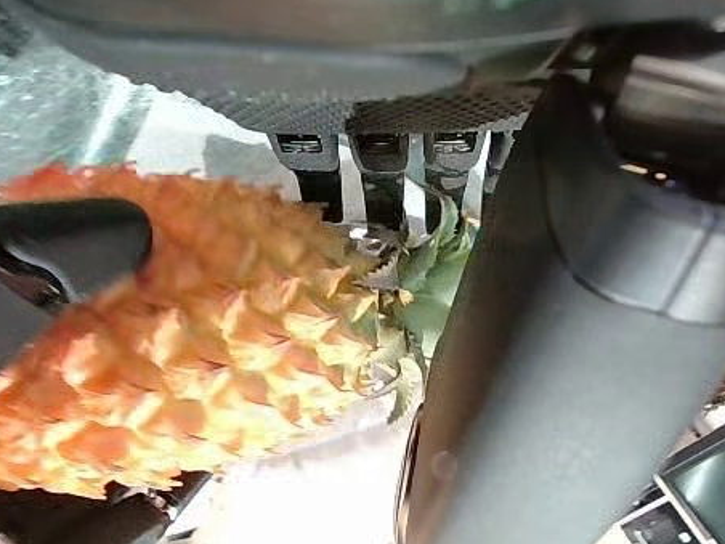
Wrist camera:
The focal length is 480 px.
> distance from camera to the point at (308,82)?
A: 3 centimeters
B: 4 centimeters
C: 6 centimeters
C
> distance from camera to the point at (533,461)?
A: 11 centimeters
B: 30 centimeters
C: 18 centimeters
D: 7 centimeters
D
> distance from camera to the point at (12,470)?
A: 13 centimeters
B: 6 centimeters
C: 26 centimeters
A
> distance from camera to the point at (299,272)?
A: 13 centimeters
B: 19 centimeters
A
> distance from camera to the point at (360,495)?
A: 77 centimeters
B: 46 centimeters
A
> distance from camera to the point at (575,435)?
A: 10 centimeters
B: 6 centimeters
B
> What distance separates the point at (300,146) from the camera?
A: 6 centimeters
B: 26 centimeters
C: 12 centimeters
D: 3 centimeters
C
